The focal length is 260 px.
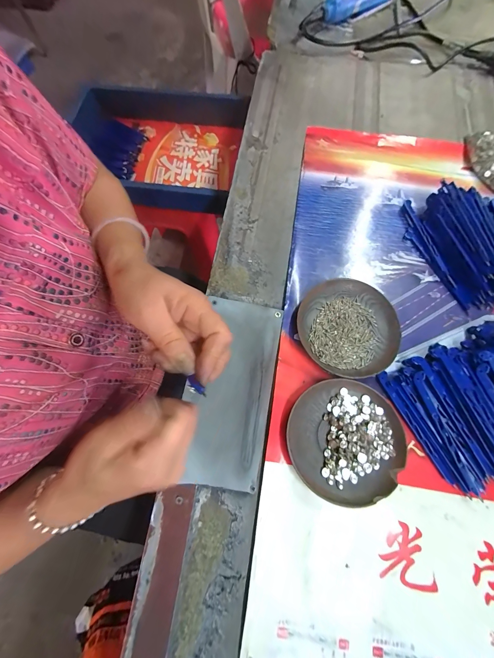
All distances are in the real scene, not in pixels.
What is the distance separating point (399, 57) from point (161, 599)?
2.805ft

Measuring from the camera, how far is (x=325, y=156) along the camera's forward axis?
1.310 feet

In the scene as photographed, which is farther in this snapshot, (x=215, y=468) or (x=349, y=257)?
(x=349, y=257)

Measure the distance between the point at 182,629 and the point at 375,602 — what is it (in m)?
0.17

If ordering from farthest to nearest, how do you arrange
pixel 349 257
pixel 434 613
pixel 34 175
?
pixel 349 257
pixel 434 613
pixel 34 175

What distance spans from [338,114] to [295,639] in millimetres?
672

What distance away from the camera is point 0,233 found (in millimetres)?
186

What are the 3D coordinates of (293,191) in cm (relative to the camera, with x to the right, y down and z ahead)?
(6.8, -20.4, 37.9)

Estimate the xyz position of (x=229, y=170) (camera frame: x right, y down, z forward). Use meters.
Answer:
(-0.043, -0.386, 0.623)

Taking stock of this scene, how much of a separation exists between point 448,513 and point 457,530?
0.049ft

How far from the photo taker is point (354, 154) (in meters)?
0.40

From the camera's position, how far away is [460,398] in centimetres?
26.6

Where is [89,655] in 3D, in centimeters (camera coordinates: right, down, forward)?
(-31.0, 64.4, 50.5)

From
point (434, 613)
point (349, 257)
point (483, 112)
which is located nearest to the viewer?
point (434, 613)

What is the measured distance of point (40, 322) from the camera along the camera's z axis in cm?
22.4

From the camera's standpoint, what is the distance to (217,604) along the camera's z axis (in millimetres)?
228

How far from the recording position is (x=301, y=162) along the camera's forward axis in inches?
15.38

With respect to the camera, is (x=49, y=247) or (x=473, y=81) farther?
(x=473, y=81)

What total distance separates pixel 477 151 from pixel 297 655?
25.37 inches

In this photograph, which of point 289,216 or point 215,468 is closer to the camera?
point 215,468

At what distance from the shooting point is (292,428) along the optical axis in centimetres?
26.2

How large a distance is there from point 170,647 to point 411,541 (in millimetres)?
232

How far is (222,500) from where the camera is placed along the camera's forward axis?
253 millimetres
